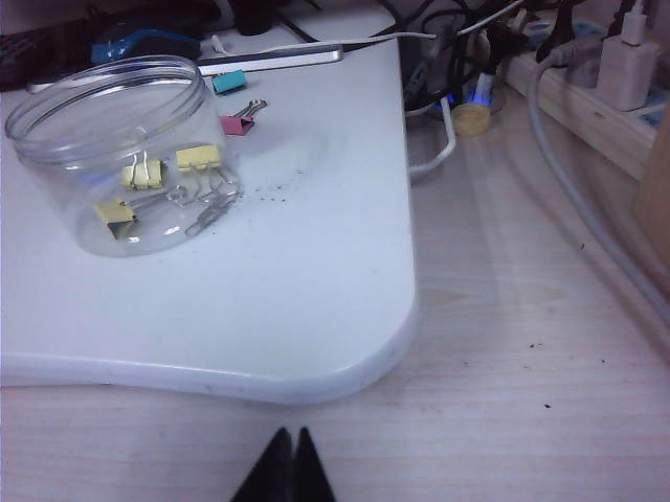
Prompt: What depth does the camera see the round box at (116, 147) at (cm)?
Response: Approximately 22.5 centimeters

Prompt: Quick one: depth of the point at (616, 274) (cm)?
Response: Approximately 26.9 centimeters

Prompt: Please report the distance between the lens and the point at (622, 466). In cm, please.
Response: Approximately 19.5 centimeters

Prompt: Find the real distance, not the image one, between the round box at (116, 147) and the point at (501, 177). In cm, please.
Response: Approximately 25.7 centimeters

Prompt: The point at (29, 321) is less than 40 centimeters from camera, true?
Response: Yes

Prompt: From where this photo was taken, how far away is the point at (501, 177) (cm)?
Response: Approximately 35.1 centimeters

Prompt: From where this photo was taken, how far away is the point at (410, 413) (cm)?
Response: Approximately 22.5 centimeters

